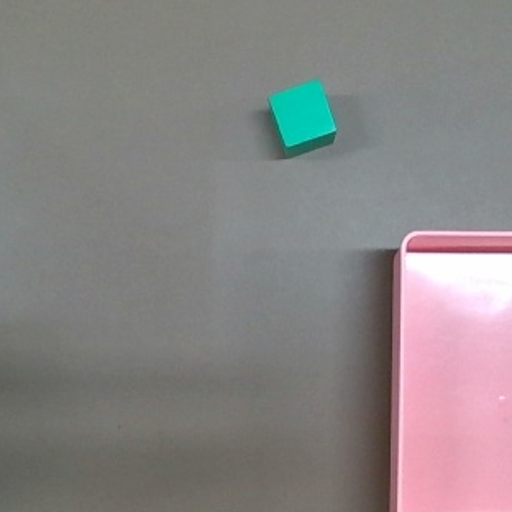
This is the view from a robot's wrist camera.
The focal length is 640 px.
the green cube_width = 1.9 inches.
